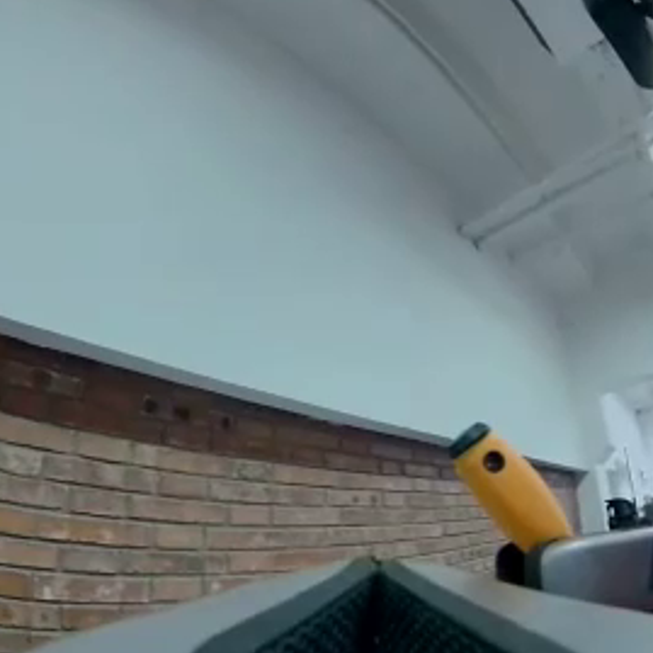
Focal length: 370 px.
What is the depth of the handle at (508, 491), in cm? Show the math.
Actual span ≈ 2.6 cm
Edges: (484, 511), (535, 470)
Span in pixels = sqrt((535 - 484)^2 + (511 - 470)^2) = 65 px
Distance from the camera = focal length * actual span / span in pixels = 370 * 2.6 / 65 = 14.8 cm
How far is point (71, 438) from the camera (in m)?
0.646
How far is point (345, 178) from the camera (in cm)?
144.8
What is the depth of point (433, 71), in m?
1.604
